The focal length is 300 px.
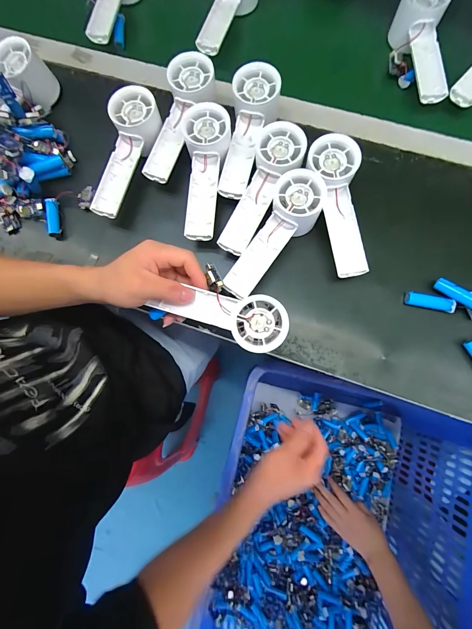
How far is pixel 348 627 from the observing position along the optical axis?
2.026 ft

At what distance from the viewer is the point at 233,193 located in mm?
367

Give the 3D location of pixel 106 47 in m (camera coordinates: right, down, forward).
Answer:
(-0.192, -0.397, 0.439)

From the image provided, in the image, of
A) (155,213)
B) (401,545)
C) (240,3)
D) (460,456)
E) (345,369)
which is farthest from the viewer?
(401,545)

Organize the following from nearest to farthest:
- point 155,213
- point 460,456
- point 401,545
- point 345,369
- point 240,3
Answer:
point 345,369 < point 155,213 < point 240,3 < point 460,456 < point 401,545

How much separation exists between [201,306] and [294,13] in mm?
638

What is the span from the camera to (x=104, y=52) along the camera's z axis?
44.3 cm

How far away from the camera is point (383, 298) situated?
0.36 meters

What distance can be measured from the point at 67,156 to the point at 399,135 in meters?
0.44

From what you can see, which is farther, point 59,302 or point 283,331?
point 59,302

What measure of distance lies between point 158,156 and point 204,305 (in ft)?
0.71

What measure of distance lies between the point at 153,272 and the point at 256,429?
0.54 metres

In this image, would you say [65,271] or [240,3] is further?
[240,3]

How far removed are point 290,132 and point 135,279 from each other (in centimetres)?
24.6

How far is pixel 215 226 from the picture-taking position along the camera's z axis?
35.4 cm

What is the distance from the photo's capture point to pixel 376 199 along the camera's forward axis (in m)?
0.36

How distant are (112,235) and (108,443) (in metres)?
0.29

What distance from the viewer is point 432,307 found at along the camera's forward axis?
340mm

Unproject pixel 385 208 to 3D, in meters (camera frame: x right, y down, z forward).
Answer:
(0.182, -0.128, 0.359)

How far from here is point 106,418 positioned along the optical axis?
434mm

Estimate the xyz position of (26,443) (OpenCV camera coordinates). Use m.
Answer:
(-0.177, 0.109, 0.251)

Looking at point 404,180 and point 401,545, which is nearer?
point 404,180

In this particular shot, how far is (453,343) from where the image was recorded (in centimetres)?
34.5
